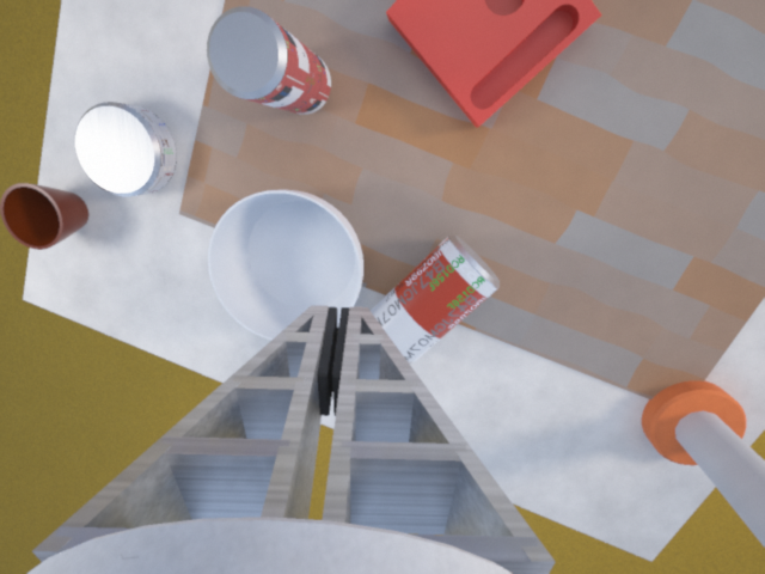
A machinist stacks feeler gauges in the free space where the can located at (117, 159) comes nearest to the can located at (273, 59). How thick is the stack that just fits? 115 millimeters
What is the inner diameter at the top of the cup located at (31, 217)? 58 millimeters
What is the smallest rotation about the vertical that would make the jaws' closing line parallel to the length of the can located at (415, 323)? 48 degrees
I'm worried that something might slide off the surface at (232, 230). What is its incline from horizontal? 78 degrees
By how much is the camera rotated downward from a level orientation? 71 degrees
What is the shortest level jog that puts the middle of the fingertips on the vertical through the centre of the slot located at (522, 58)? 153 millimeters
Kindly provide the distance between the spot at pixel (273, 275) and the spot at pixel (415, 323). 166 millimeters
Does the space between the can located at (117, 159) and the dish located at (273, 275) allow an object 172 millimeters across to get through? Nope
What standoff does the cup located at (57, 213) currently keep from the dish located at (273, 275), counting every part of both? 152 millimeters
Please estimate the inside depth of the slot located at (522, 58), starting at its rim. 17 millimeters
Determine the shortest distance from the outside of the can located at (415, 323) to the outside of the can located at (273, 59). 164 millimeters
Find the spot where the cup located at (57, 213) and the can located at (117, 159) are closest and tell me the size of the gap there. 36 millimeters
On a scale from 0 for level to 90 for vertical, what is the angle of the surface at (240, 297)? 79 degrees
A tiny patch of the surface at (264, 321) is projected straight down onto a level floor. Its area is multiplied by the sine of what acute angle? 9 degrees
